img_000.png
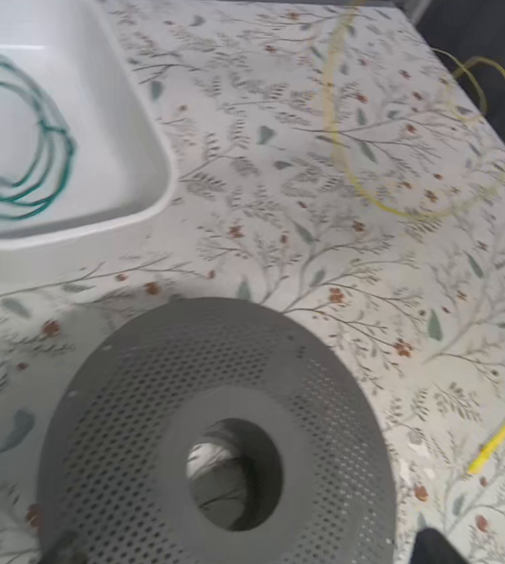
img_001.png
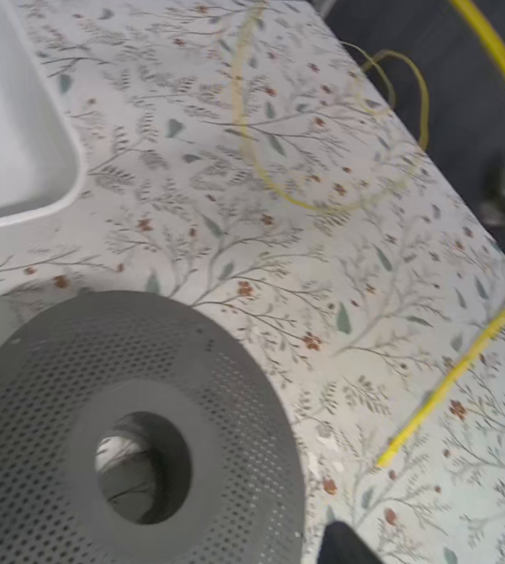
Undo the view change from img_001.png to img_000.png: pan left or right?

Right.

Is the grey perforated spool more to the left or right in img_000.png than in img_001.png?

Right.

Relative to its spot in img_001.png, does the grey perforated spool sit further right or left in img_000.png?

Right.

